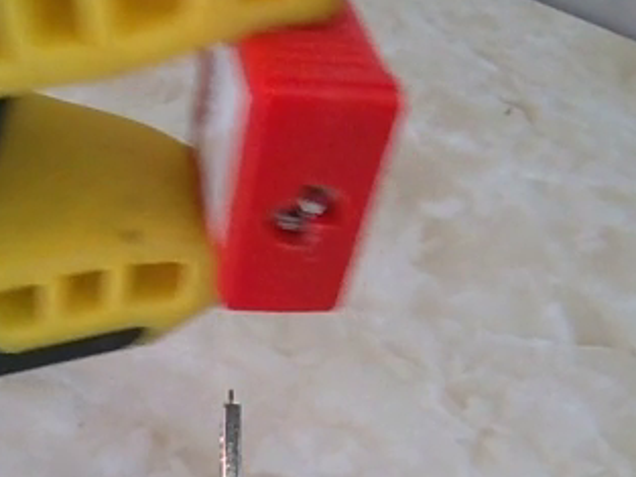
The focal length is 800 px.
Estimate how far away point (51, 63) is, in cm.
10.3
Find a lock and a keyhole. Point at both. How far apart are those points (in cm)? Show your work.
Lock: at (303, 165), depth ≈ 10.7 cm
Keyhole: at (303, 216), depth ≈ 11.4 cm
Difference across the image ≈ 0.6 cm
Depth difference = 11.4 - 10.7 = 0.7 cm
Total distance = sqrt(difference across the image^2 + depth difference^2) = sqrt(0.6^2 + 0.7^2) = 0.9 cm
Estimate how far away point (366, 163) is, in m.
0.108
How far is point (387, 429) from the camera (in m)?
0.372
